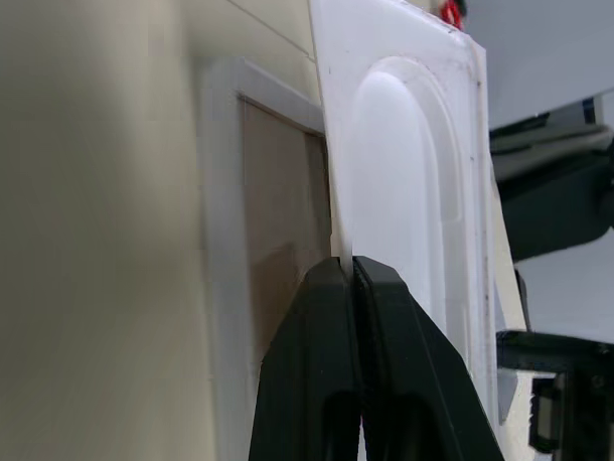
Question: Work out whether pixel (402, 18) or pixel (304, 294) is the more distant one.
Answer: Pixel (402, 18) sits farther back.

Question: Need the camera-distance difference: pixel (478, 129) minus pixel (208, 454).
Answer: Roughly 2 in.

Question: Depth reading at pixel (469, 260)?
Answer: I'd say 7 in.

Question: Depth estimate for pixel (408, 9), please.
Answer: 6 in.

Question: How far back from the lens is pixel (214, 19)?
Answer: 7 in from the camera.

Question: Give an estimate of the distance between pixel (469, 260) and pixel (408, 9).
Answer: I'd say 4 in.

